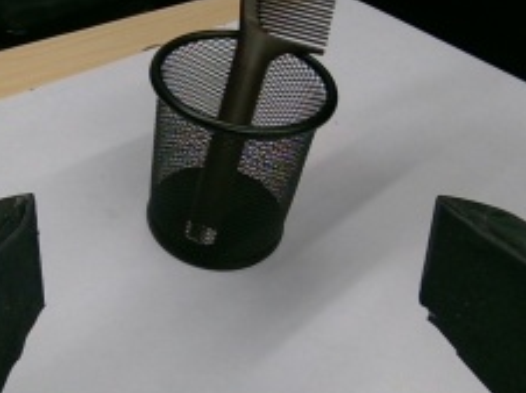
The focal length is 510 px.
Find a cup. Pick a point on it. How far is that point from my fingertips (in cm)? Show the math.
Where the fingertips would meet: at (245, 232), depth ≈ 11.2 cm
Cup: at (238, 163), depth ≈ 23.1 cm
Ahead = object depth − fingertip depth = 23.1 − 11.2 = 11.9 cm
Right of the fingertips ≈ 0.8 cm
Down from the fingertips ≈ -2.9 cm
Distance = √(ahead² + right² + down²) = √(11.9² + 0.8² + (-2.9)²) = 12.3 cm
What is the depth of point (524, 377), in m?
0.078
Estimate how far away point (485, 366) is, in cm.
8.6
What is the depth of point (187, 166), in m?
0.242
